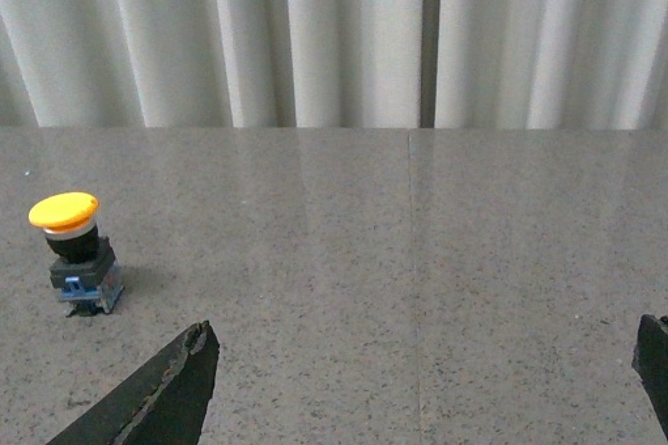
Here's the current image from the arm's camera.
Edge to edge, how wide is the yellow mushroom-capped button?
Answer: Approximately 39 mm.
